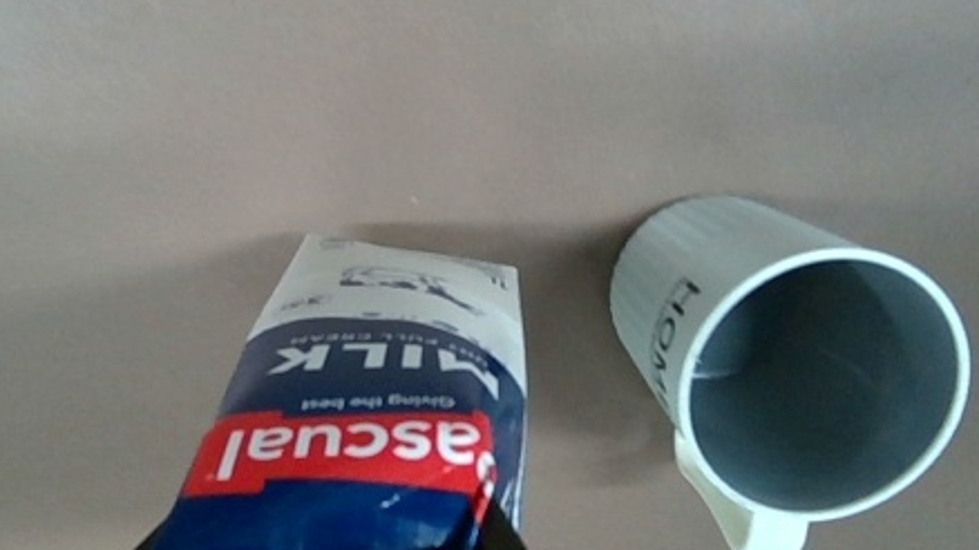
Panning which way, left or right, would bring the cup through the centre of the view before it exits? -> right
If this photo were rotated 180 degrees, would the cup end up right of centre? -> no
